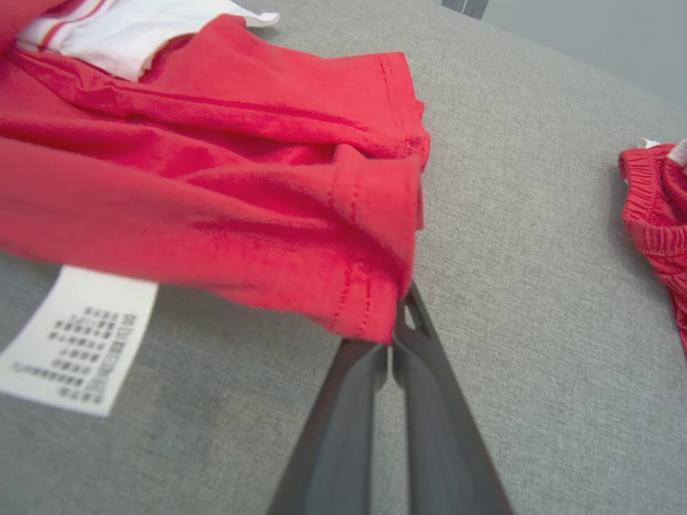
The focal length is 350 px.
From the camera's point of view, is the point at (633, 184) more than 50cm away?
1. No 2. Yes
1
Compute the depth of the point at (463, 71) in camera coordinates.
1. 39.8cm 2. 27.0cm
2
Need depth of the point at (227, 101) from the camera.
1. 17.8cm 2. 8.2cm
1
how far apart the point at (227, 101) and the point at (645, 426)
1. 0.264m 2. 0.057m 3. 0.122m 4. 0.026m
1
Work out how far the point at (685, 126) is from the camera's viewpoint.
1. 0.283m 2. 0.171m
1
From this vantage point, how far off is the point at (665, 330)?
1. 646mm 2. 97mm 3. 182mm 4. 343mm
3
